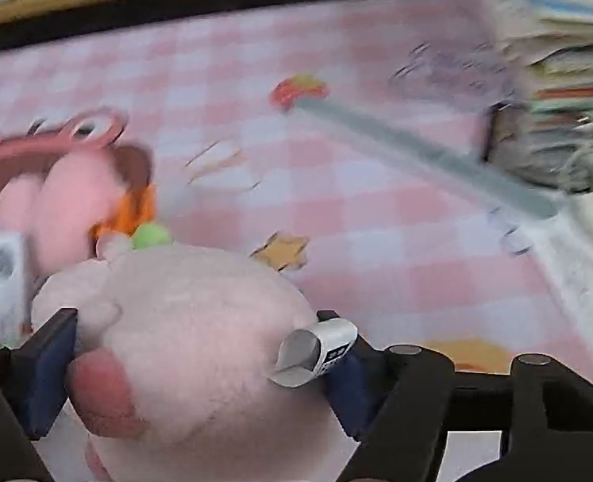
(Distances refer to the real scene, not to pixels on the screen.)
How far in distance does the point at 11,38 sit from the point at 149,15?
0.149m

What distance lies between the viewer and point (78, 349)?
4.74 inches

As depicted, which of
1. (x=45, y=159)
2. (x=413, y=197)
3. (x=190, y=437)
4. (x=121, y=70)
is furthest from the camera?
(x=121, y=70)

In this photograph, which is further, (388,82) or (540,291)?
(388,82)

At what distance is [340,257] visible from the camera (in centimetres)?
28.1

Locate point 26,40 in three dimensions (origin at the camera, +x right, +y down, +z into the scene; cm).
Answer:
(-26.3, -19.7, 51.7)

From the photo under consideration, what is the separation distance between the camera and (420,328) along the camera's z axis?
0.817 ft

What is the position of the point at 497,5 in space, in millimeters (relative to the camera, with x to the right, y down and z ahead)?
(122, -132, 314)

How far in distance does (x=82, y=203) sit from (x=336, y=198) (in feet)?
0.426

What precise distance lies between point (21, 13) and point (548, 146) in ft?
1.518

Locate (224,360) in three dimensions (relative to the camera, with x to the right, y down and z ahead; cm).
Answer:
(-1.4, 2.4, 11.7)

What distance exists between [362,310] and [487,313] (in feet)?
0.182

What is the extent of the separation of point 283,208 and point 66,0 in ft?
1.084

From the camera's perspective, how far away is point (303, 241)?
29.1cm

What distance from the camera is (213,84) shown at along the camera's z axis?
40.2cm

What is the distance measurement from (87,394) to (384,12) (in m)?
0.419

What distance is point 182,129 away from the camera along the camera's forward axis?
36.8 cm

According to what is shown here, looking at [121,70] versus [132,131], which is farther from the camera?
[121,70]

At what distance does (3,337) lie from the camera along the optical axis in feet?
0.797

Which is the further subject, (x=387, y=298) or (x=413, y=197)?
(x=413, y=197)

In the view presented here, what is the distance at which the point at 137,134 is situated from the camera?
37.0cm

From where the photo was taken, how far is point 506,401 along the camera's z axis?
88mm

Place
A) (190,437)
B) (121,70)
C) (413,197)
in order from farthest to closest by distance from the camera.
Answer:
1. (121,70)
2. (413,197)
3. (190,437)
